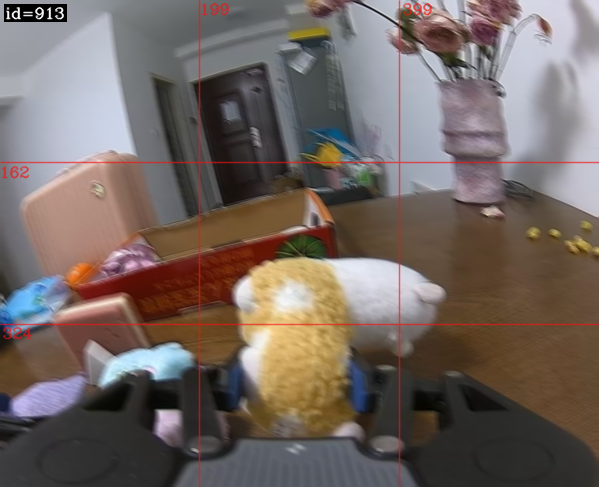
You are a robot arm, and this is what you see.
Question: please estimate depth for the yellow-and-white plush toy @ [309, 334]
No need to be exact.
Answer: 12 cm

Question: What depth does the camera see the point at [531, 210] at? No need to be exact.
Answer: 44 cm

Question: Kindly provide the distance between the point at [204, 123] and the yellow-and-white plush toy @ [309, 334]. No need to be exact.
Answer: 494 cm

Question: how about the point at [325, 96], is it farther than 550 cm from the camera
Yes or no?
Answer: no

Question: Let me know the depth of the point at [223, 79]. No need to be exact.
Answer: 419 cm

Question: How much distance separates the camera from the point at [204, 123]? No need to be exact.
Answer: 443 cm

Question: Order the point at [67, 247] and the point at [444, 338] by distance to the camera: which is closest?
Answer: the point at [444, 338]

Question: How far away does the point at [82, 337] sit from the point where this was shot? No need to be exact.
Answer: 25 cm

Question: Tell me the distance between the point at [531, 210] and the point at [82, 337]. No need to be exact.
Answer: 68 cm

